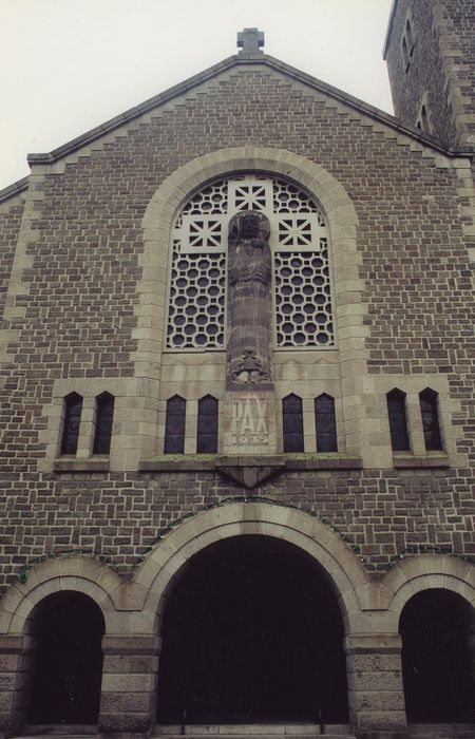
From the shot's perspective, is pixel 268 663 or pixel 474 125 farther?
pixel 474 125

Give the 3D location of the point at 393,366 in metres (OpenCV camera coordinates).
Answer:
(3.11, -0.05, 12.38)

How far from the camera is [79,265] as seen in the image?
13.5m

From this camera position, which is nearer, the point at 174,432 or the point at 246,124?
the point at 174,432

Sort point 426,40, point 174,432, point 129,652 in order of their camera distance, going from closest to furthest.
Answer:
point 129,652 → point 174,432 → point 426,40

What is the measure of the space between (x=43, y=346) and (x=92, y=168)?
458cm

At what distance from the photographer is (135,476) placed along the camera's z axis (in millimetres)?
11609

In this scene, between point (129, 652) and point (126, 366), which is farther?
point (126, 366)

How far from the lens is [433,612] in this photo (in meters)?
11.8

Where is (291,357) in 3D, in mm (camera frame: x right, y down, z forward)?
(1122, -251, 12781)

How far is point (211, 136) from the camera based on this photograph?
1469 centimetres

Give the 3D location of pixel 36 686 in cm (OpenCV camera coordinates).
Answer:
(-364, 575, 1122)

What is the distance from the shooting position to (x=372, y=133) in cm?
1462

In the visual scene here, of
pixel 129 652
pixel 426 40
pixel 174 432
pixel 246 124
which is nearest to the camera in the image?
pixel 129 652

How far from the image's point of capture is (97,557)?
11000mm

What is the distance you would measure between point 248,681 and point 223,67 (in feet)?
46.3

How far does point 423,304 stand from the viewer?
12938 millimetres

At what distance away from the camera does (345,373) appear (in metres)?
12.4

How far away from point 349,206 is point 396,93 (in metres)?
12.9

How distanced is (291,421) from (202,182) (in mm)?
6050

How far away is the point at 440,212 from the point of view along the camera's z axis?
13.8 m

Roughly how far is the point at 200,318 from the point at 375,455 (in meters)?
4.65

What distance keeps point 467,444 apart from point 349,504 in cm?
255
